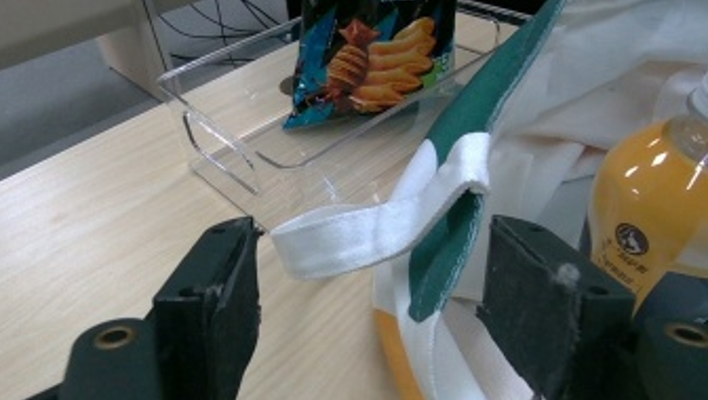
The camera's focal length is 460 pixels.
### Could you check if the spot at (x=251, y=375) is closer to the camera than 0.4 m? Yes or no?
yes

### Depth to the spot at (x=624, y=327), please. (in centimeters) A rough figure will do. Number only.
7

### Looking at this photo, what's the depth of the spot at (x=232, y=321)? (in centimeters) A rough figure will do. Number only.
8

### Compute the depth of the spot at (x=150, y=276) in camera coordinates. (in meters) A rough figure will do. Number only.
0.29

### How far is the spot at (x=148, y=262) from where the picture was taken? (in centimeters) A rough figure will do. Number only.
30

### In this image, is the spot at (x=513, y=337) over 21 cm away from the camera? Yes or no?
no

